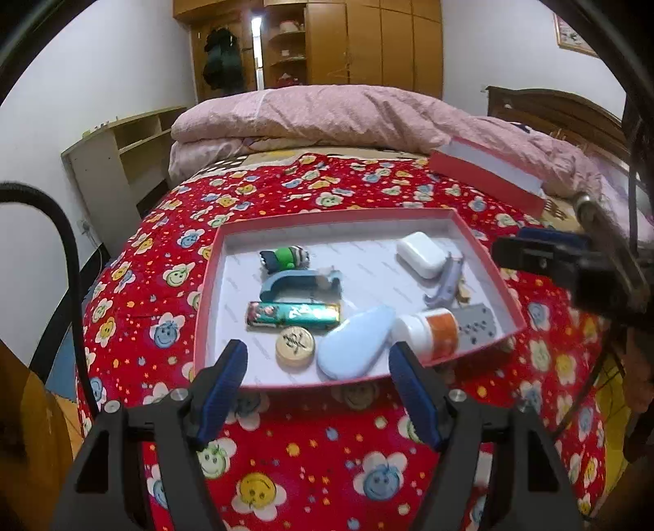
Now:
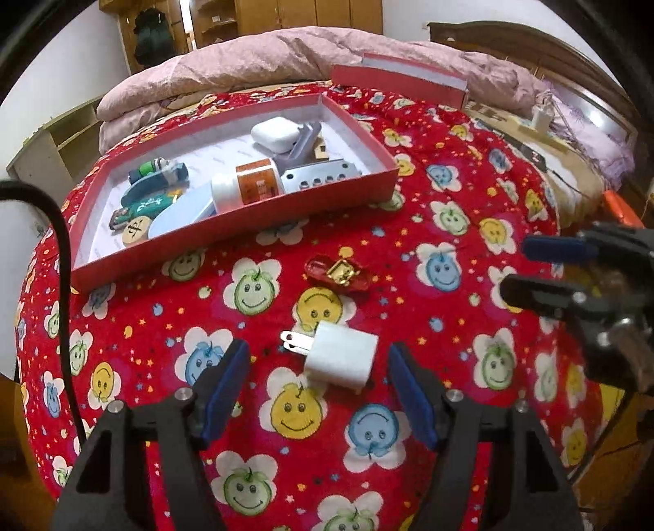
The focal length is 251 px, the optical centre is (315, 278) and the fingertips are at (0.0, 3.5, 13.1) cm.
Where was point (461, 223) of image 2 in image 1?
[546, 360]
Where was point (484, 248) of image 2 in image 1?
[556, 380]
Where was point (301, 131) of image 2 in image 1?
[447, 261]
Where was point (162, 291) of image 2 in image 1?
[336, 416]
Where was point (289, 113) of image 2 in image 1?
[422, 224]
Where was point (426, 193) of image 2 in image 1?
[527, 332]
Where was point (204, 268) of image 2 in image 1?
[379, 400]
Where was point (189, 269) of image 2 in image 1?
[365, 399]
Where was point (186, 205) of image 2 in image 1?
[359, 333]
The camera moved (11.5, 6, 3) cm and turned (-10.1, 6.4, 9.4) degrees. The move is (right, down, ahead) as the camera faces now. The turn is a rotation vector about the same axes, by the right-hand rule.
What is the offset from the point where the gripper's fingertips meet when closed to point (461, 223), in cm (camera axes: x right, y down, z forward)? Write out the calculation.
Same point in image 1: (546, 360)
Lens distortion: too large to triangulate
Depth by eye ≈ 17.4 cm
Right of the camera ≈ 11.7 cm
Down from the camera ≈ -4.4 cm
From the fingertips = (right, down, depth) − fingertips = (11.7, -4.4, 17.4) − (0.0, 3.5, 13.1) = (11.7, -7.9, 4.3) cm
Between the fingers? no
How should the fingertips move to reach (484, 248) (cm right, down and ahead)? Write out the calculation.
Same point in image 1: (556, 380)
Lens distortion: too large to triangulate
Depth by eye ≈ 16.0 cm
Right of the camera ≈ 12.9 cm
Down from the camera ≈ -2.3 cm
From the fingertips = (right, down, depth) − fingertips = (12.9, -2.3, 16.0) − (0.0, 3.5, 13.1) = (12.9, -5.8, 2.9) cm
Between the fingers? no
